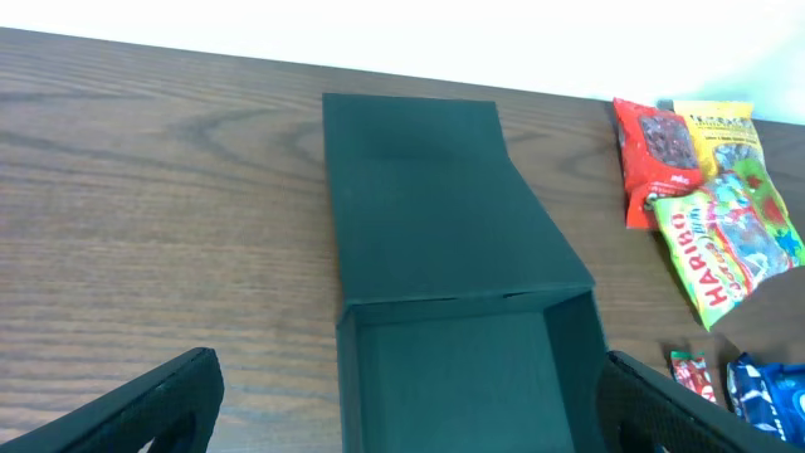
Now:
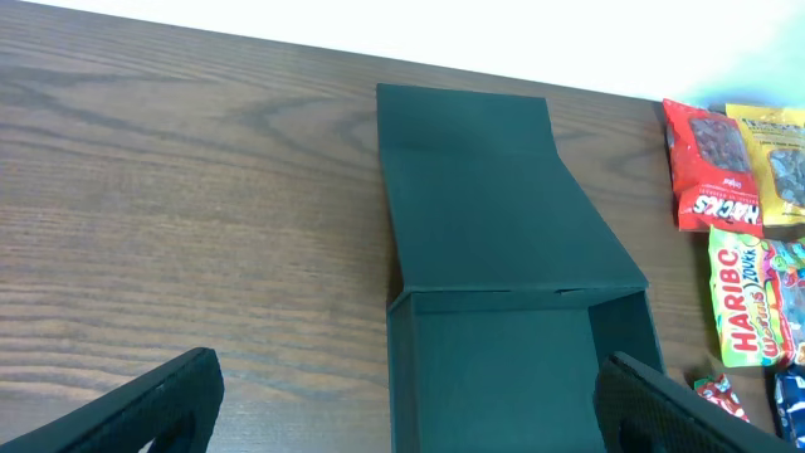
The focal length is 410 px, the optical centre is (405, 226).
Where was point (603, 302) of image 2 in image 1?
[556, 304]
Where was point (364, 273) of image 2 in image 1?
[311, 287]
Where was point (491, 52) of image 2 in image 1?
[438, 57]
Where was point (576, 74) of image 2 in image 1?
[526, 77]
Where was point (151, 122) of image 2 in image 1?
[82, 141]
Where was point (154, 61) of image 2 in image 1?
[85, 77]
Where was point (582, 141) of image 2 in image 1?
[534, 143]
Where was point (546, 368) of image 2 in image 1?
[502, 373]
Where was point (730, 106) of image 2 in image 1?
[677, 102]
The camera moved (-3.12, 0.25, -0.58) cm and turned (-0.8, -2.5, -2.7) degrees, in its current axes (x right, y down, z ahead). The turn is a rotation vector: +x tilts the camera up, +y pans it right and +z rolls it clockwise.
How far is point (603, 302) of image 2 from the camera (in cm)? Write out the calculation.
In image 1: (556, 304)
Lens distortion: small
Corrected for the turn = (556, 304) rotated by (0.8, 2.5, 2.7) degrees = (572, 307)
Disparity in x = 572 - 603 = -31 px
Pixels from centre = 572 - 405 = 167 px
Depth = (focal length · move right - pixels from centre · move ahead) / disparity = (410 · (-3.12) - 167 · (-0.58)) / (-31) = (-1279.2 - (-96.86)) / (-31) = -1182.34 / (-31) = 38.1 cm
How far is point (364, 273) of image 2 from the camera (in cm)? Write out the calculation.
In image 1: (311, 287)
Lens distortion: small
Corrected for the turn = (311, 287) rotated by (0.8, 2.5, 2.7) degrees = (327, 277)
Disparity in x = 327 - 364 = -37 px
Pixels from centre = 327 - 405 = -78 px
Depth = (focal length · move right - pixels from centre · move ahead) / disparity = (410 · (-3.12) - (-78) · (-0.58)) / (-37) = (-1279.2 - 45.24) / (-37) = -1324.44 / (-37) = 35.8 cm
